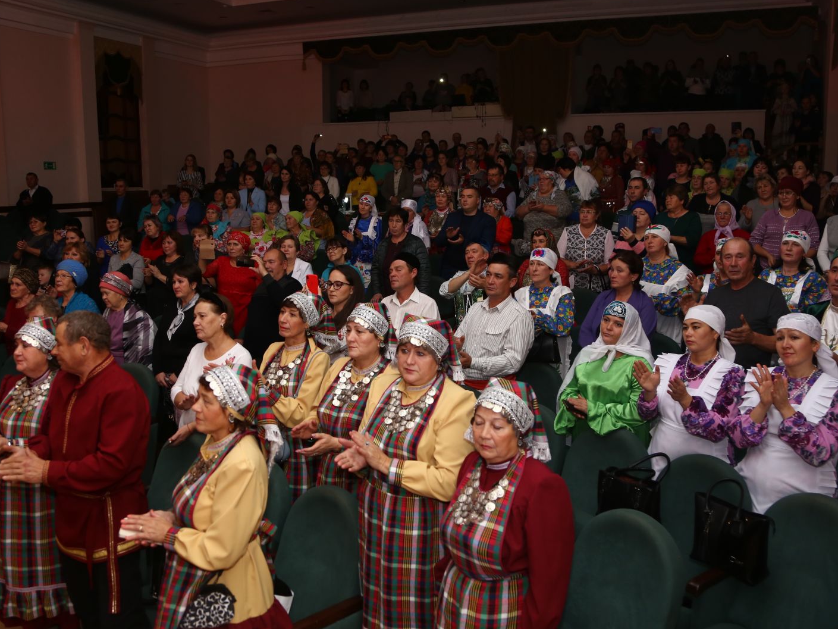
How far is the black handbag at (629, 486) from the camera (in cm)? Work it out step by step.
Opposite edges: (598, 473), (667, 473)
True size ≈ 24.4 cm
Size in the image = 667 − 598 = 69 px
Focal length ≈ 760 px
Distance = focal length × true size / size in the image = 760 × 24.4 / 69 = 268.8 cm
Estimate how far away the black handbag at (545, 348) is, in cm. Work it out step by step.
Opposite edges: (525, 358), (560, 358)
True size ≈ 19.2 cm
Size in the image = 560 − 525 = 35 px
Distance = focal length × true size / size in the image = 760 × 19.2 / 35 = 416.9 cm
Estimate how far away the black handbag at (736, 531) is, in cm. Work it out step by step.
Opposite edges: (734, 479), (734, 576)
True size ≈ 30.2 cm
Size in the image = 576 − 479 = 97 px
Distance = focal length × true size / size in the image = 760 × 30.2 / 97 = 236.6 cm
